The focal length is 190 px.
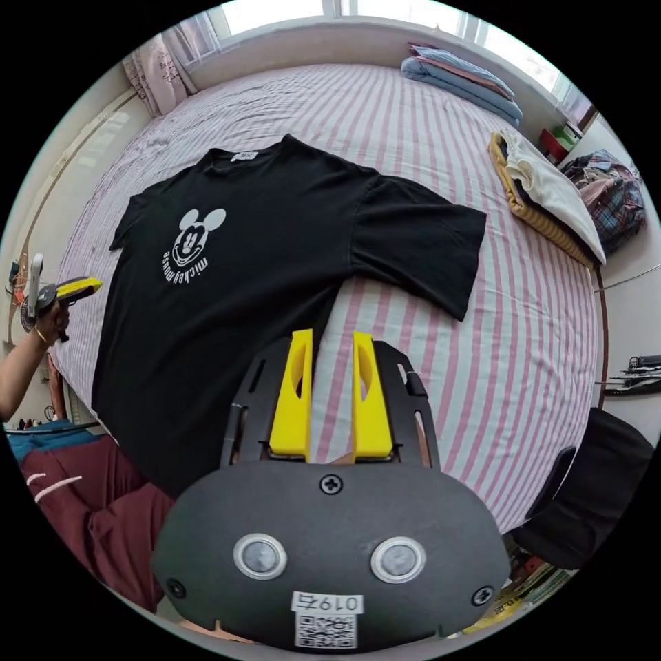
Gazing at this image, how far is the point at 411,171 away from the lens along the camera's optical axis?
0.888 ft

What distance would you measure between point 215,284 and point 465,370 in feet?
1.260

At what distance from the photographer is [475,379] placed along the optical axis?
0.201 metres

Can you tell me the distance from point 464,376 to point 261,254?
0.339 meters

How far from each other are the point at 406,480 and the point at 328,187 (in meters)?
0.381

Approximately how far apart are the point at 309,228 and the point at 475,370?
0.309 meters

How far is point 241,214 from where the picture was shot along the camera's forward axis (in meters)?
0.296

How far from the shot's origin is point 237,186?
30.6 cm

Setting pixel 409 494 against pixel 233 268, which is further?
pixel 233 268

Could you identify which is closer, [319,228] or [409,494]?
[409,494]

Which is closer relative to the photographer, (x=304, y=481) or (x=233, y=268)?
(x=304, y=481)

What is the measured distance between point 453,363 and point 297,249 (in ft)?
0.877

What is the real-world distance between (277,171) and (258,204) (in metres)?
0.099

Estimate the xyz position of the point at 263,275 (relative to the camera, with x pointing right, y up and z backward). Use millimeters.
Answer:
(-105, 90, -269)

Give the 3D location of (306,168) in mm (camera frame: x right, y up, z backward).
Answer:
(-53, 336, -297)

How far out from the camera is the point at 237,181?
309 millimetres

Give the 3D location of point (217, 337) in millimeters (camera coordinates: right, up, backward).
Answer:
(-169, -1, -253)

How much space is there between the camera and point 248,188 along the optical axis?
11.98 inches

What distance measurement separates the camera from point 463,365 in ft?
0.679

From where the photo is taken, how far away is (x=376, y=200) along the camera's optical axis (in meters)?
0.258

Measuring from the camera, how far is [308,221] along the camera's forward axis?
27.3 centimetres
